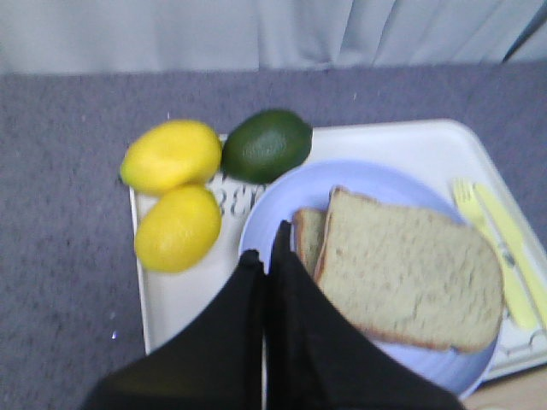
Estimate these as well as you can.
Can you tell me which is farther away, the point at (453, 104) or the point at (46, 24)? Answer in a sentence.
The point at (453, 104) is further away.
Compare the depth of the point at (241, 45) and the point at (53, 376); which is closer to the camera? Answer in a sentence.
The point at (53, 376) is closer to the camera.
